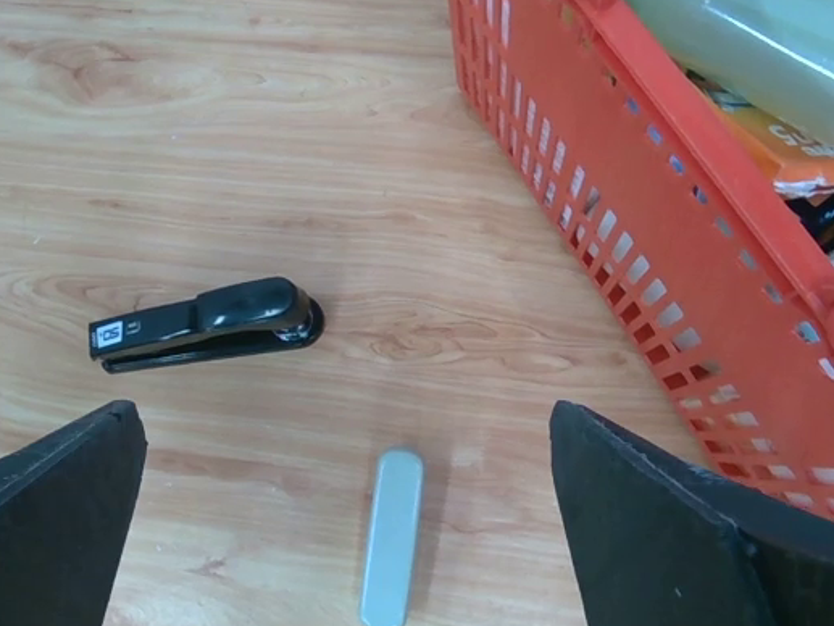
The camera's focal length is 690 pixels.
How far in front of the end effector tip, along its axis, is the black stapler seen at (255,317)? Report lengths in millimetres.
194 millimetres
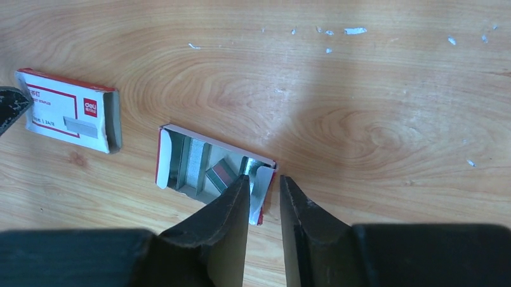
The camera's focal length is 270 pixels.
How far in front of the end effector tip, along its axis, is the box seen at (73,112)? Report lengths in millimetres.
40 millimetres
